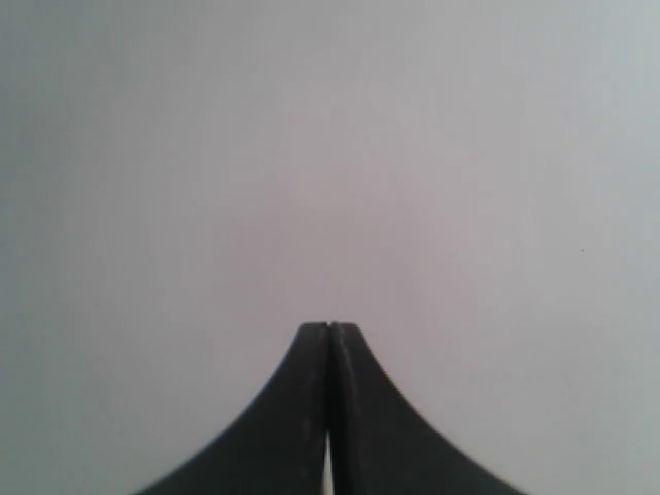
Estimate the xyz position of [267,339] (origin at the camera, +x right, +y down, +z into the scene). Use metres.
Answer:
(-0.083, 0.158, 0.694)

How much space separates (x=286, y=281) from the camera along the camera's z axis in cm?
69.8

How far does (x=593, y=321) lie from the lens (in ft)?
2.35

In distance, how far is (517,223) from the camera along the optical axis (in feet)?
2.35

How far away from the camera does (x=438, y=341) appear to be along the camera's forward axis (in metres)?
0.70

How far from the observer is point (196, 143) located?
702 mm

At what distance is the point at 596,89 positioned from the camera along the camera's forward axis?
0.73 m

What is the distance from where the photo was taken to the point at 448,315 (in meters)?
0.71

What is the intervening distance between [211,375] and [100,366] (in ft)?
0.49

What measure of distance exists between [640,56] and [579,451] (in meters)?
0.56

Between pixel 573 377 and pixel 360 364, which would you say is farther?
pixel 573 377

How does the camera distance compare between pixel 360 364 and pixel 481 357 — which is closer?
pixel 360 364

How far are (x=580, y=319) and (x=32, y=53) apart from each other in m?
0.84

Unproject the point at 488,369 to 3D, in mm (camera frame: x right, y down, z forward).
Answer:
(222, 201, 706)

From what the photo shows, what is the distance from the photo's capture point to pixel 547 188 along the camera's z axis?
0.72m

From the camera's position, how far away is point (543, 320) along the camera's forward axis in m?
0.71

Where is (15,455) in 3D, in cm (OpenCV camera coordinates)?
(-41.5, 30.7, 67.9)

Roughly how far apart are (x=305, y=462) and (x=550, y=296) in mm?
724

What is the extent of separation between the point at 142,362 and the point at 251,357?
0.14 m

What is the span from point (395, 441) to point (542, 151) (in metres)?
0.73

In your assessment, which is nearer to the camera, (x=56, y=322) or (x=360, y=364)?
(x=360, y=364)
